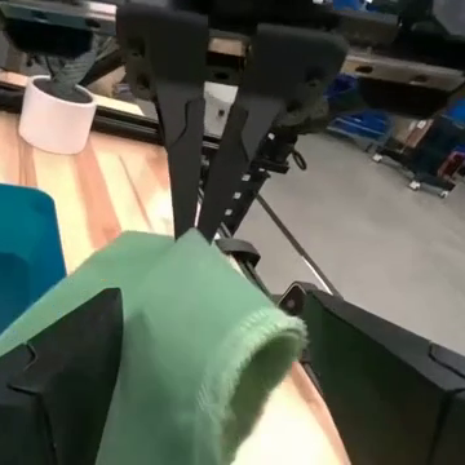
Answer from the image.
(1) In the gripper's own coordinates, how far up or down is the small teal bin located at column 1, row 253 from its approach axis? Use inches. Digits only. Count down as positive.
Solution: 3.5
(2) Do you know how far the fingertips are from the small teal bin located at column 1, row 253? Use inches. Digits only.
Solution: 12.7
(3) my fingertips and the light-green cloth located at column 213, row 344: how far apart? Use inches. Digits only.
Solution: 0.8
